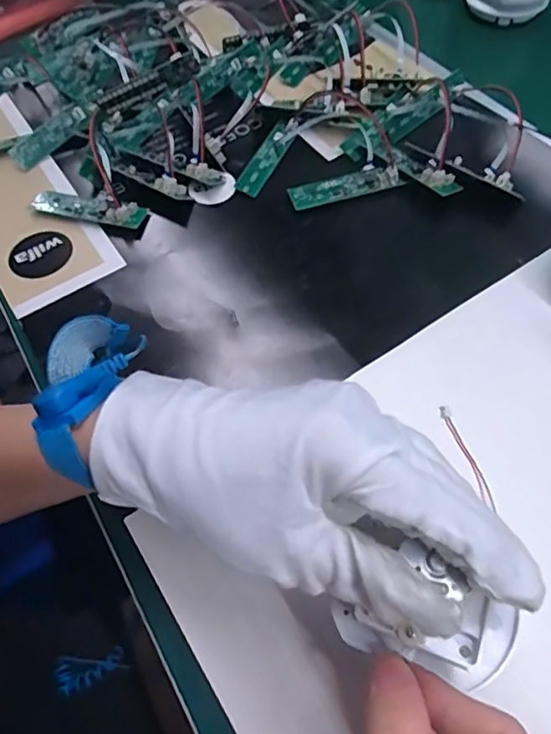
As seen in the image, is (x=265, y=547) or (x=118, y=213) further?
(x=118, y=213)

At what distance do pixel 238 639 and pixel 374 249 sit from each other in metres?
0.24

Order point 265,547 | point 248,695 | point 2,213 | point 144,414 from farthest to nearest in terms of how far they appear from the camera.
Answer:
point 2,213 > point 248,695 > point 144,414 > point 265,547

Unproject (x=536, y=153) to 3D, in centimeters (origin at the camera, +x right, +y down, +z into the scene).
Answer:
(17.8, -14.6, 37.1)

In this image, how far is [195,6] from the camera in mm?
482

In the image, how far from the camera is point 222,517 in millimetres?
171

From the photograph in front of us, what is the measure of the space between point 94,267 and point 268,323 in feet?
0.40

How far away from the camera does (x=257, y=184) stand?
1.275 ft

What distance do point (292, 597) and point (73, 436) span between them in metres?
0.12

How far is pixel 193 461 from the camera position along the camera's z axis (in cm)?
17.8

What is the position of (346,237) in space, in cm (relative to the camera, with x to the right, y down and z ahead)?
(4.7, -8.6, 36.2)

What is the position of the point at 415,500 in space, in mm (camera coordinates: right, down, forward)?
(40, 38, 157)

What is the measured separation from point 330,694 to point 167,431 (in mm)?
134

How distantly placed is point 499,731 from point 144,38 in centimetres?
53.9

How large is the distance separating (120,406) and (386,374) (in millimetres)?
155

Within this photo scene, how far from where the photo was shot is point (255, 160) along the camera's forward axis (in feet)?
1.29

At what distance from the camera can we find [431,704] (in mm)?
174

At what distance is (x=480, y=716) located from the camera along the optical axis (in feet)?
0.56

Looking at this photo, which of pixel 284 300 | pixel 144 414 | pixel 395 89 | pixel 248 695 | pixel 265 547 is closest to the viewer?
pixel 265 547

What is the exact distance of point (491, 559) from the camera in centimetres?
15.5

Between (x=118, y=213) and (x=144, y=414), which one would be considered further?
(x=118, y=213)

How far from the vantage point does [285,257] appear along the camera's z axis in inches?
13.87

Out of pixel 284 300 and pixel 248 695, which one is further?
pixel 284 300
